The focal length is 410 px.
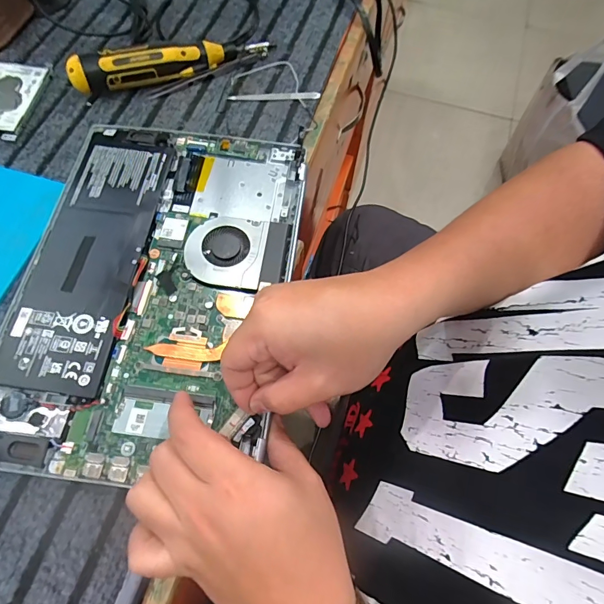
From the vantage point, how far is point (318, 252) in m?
0.671

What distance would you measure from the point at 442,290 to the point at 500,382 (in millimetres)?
83

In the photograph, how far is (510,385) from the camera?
0.898 feet

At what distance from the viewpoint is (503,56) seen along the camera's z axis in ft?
5.718

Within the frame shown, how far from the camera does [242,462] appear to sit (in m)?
0.235

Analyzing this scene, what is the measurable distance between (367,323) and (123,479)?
0.654 feet

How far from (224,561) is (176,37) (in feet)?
1.805

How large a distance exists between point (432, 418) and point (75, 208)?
0.357 meters

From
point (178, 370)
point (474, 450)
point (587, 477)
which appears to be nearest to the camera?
point (587, 477)

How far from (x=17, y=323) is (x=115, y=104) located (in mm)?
262

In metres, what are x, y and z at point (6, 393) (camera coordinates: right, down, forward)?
(-0.220, 0.068, 0.298)

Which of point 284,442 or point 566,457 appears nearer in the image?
point 566,457

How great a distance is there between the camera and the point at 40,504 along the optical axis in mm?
279

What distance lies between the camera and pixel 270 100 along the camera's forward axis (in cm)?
45.5

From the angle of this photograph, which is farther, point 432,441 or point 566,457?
point 432,441

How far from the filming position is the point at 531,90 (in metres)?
1.591

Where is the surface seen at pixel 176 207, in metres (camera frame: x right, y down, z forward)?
(-0.116, -0.087, 0.377)

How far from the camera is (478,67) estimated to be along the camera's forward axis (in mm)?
1767

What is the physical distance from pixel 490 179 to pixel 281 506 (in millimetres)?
1463

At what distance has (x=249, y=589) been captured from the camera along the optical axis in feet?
0.712

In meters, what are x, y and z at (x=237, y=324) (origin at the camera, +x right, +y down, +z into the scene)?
(-0.054, 0.019, 0.332)

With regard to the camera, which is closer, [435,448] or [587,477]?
[587,477]

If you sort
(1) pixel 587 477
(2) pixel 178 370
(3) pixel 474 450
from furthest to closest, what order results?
(2) pixel 178 370, (3) pixel 474 450, (1) pixel 587 477
